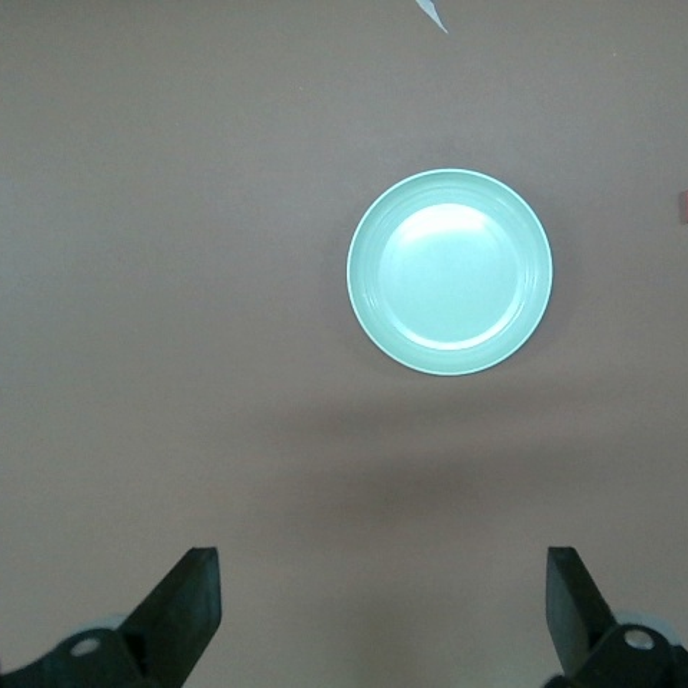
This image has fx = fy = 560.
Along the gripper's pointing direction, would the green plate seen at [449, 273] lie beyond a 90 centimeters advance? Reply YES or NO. NO
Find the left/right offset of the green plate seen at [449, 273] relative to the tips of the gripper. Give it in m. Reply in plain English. In the left-right direction, the green plate seen at [449, 273] is displaced from the claw by 0.039 meters to the right.
